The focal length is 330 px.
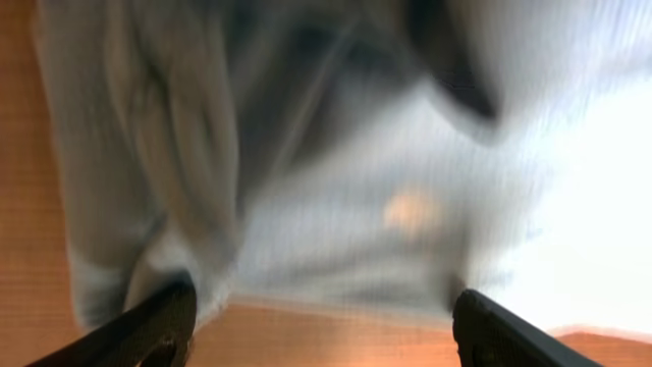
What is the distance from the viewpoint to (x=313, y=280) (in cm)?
10.3

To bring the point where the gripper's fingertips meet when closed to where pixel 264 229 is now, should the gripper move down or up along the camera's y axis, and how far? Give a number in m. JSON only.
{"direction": "up", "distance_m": 0.021}

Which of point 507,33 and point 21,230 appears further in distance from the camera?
point 21,230

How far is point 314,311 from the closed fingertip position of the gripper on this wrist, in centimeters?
1.8

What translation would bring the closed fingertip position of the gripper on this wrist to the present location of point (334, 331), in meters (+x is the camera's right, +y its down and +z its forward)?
(0.004, 0.018, 0.021)

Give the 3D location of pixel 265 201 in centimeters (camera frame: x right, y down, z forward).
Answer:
(-1.6, 0.5, 8.8)

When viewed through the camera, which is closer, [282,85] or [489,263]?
[282,85]

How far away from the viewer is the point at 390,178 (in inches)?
3.39

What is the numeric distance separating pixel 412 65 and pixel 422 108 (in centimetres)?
1.0

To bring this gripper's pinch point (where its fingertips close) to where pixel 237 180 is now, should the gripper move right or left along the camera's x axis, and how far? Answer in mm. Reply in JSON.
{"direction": "left", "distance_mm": 22}

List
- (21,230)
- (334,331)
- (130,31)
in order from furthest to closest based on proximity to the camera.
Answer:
1. (334,331)
2. (21,230)
3. (130,31)

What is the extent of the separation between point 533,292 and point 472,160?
0.188ft

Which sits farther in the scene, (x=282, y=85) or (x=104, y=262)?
(x=104, y=262)

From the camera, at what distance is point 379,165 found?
0.276ft

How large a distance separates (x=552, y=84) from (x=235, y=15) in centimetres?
7.2

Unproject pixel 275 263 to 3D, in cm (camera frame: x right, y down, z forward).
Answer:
(-1.5, 2.4, 9.9)

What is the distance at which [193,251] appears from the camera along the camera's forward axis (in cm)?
9.4

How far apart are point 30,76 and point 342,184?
74mm

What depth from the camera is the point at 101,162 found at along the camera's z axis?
3.22 inches

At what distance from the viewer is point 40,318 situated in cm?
10.9

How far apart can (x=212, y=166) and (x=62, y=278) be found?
65 mm

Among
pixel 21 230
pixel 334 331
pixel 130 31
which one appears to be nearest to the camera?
pixel 130 31

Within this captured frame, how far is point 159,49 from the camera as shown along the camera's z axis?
0.070 m

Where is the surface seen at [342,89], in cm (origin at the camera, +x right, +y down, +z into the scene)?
(0.3, -2.1, 7.5)

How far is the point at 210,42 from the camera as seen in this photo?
0.227ft

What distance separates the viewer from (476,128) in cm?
8.0

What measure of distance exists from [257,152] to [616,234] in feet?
0.352
